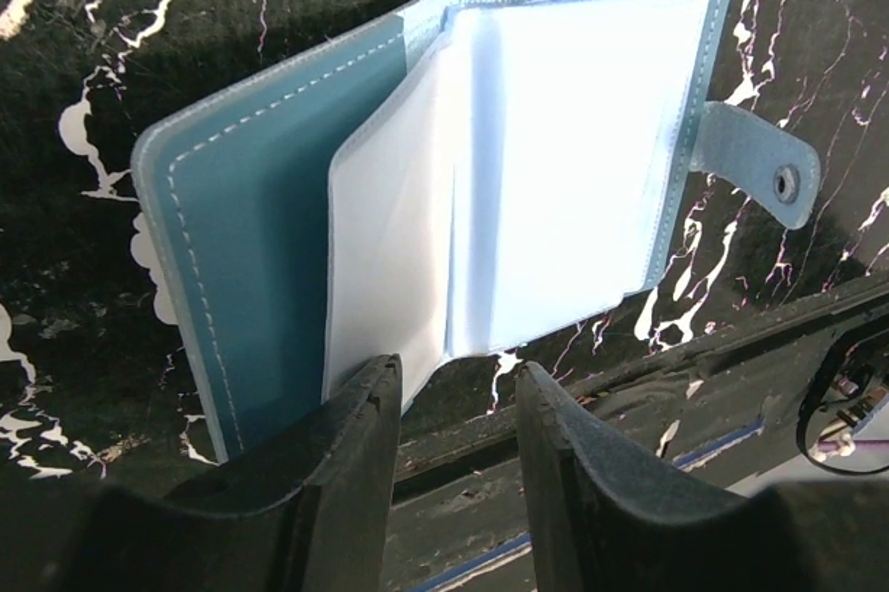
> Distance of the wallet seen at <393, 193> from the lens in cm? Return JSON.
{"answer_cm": 13.4}
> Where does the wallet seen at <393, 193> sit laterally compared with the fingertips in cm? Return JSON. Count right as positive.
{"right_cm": -1.3}
